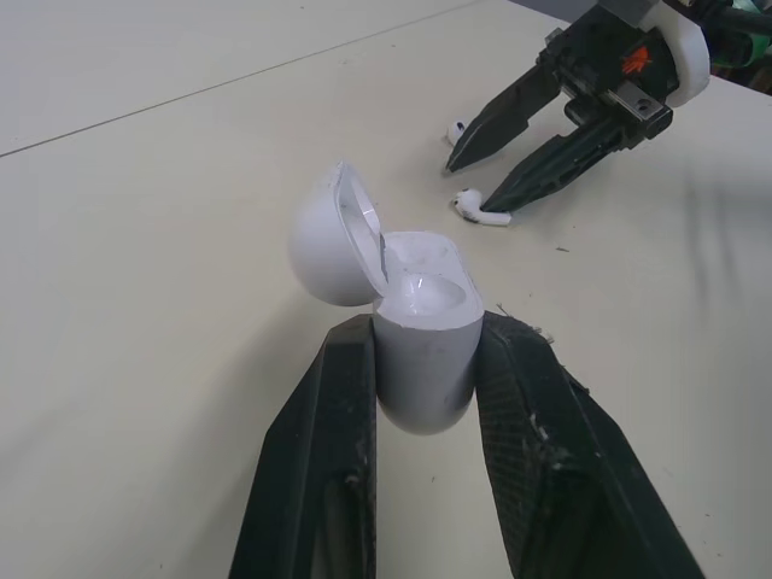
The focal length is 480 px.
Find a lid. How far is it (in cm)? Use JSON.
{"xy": [335, 240], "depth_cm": 8.2}
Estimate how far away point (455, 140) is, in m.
0.283
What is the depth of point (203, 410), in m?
0.141
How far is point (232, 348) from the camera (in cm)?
15.8
